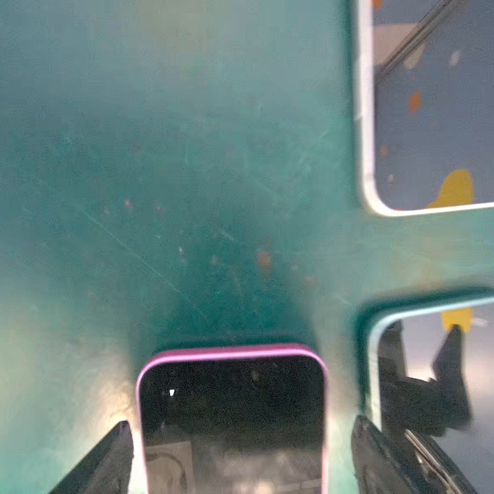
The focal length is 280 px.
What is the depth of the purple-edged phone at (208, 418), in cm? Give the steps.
Real span ~ 7.2 cm
Edges: (140, 419), (325, 418)
Span in pixels = sqrt((325 - 140)**2 + (419 - 418)**2) = 185 px
Depth = focal length * real span / span in pixels = 280 * 7.2 / 185 = 10.9 cm
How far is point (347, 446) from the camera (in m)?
0.118
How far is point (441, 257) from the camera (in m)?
0.111
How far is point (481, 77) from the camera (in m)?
0.103
